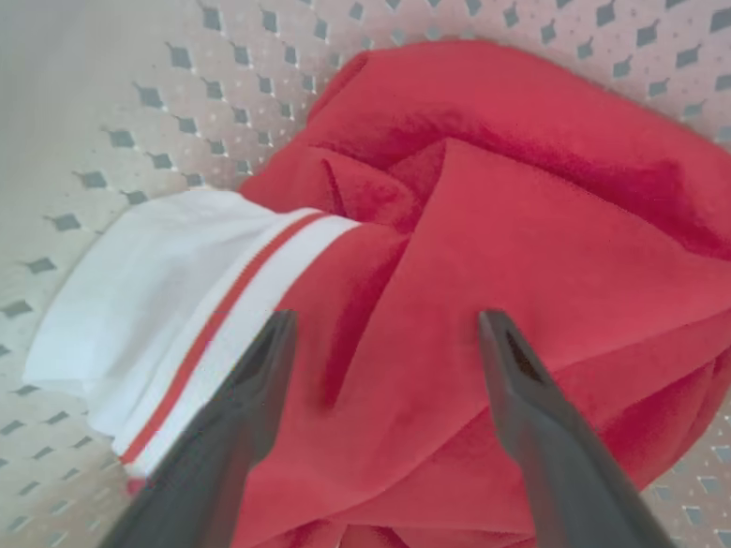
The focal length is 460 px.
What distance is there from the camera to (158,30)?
0.12m

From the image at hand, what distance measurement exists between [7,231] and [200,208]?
1.97 inches

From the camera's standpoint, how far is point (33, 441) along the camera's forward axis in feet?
0.51

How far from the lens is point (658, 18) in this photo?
112mm

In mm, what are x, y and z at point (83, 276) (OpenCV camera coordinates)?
(-85, 1, 141)

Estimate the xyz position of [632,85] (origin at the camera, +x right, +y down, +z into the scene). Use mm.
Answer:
(77, -55, 131)

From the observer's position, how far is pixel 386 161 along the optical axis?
0.518ft

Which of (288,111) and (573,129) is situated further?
(288,111)

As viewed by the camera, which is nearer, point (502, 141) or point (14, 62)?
point (14, 62)

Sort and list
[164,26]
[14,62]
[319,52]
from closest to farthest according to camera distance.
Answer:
[14,62], [164,26], [319,52]

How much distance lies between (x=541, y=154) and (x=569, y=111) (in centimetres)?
1.3

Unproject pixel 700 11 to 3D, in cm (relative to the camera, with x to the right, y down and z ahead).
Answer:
(7.8, -6.2, 10.4)

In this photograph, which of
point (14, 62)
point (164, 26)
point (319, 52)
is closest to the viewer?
point (14, 62)

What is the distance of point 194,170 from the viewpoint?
0.17m

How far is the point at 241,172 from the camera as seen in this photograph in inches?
7.32

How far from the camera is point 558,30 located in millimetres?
132

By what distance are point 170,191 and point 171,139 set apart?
1.9 cm

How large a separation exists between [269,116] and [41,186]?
82 millimetres

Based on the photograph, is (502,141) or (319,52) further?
(319,52)

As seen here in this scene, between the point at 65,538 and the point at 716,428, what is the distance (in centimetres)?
25.0

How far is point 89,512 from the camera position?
190mm

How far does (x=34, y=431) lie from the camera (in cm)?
15.3

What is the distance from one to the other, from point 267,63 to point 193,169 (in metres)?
0.04
